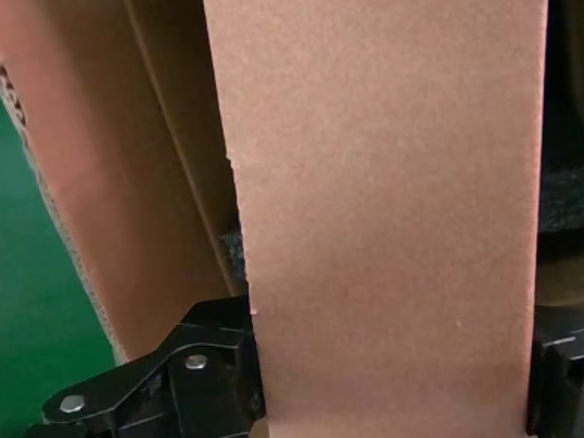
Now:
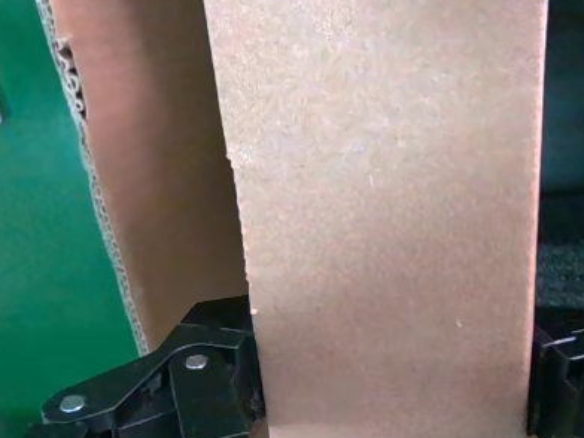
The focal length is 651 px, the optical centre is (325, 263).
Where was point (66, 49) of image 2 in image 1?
[1, 68]
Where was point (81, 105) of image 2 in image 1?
[20, 115]
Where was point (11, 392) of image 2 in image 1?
[8, 408]
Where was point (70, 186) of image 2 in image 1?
[39, 201]
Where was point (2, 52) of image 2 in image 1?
out of view
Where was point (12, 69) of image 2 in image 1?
out of view
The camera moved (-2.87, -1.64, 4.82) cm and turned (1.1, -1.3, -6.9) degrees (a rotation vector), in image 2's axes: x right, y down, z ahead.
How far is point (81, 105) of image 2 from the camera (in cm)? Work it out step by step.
Match in image 1: (20, 115)
Lens distortion: small
Without the rotation = (20, 115) rotated by (-1.1, 1.3, 6.9) degrees = (58, 95)
Parallax in x = 58 - 81 = -23 px
Pixels from centre = 58 - 325 = -267 px
Depth = (focal length · move right - pixels from centre · move ahead) / parallax = (651 · (-2.87) - (-267) · 4.82) / (-23) = (-1868.37 - (-1286.94)) / (-23) = -581.43 / (-23) = 25.3 cm
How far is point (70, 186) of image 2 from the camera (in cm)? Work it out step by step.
Match in image 1: (39, 201)
Lens distortion: small
Without the rotation = (39, 201) rotated by (-1.1, 1.3, 6.9) degrees = (66, 181)
Parallax in y = 181 - 186 = -5 px, too small to triangulate
Estimated depth ≈ 125.7 cm
